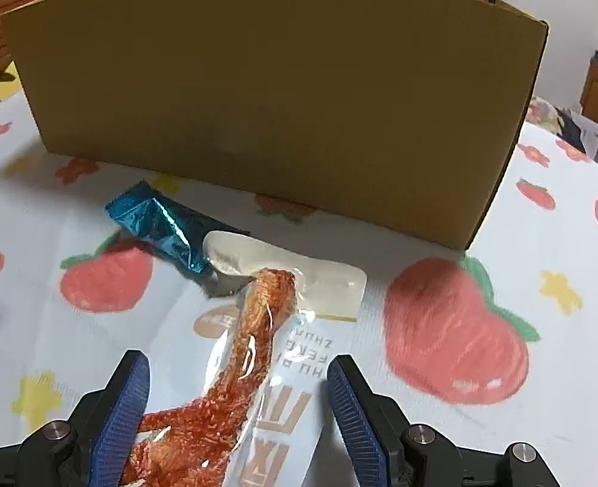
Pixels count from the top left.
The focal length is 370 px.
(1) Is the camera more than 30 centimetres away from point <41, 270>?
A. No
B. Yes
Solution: A
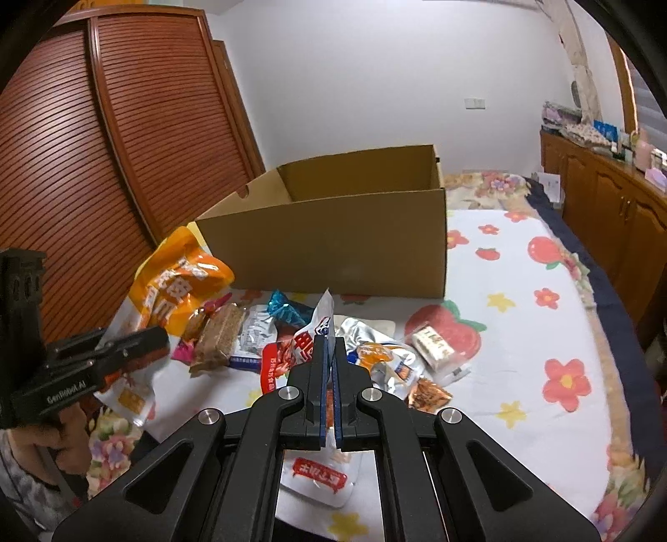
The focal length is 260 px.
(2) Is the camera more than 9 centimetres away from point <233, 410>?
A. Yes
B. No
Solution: A
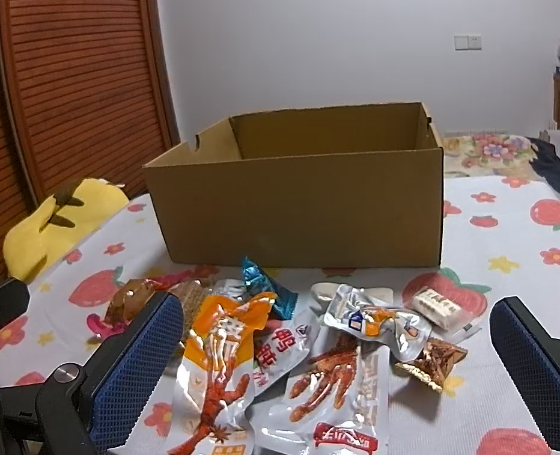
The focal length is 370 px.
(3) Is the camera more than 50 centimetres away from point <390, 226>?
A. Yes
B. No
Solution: B
